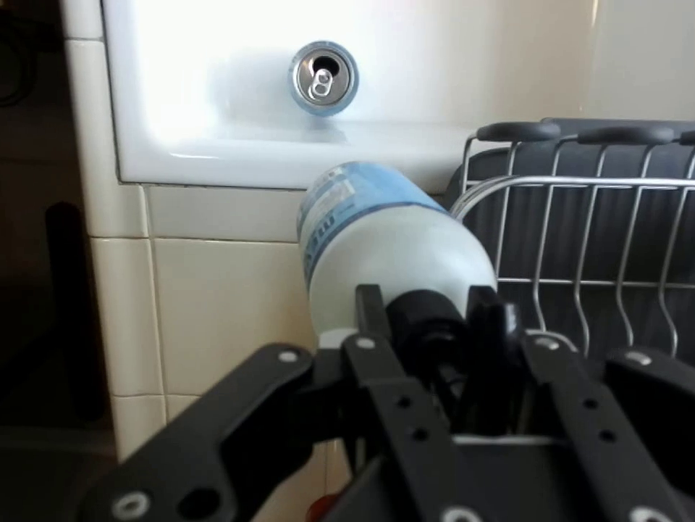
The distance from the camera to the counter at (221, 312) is 465 mm.
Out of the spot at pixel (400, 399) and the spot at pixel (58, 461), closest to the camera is the spot at pixel (400, 399).
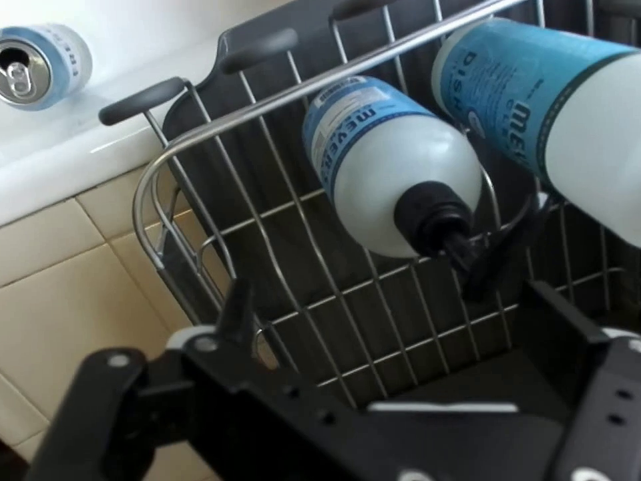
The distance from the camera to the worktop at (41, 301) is 399 mm.
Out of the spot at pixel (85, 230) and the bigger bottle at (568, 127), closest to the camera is the bigger bottle at (568, 127).
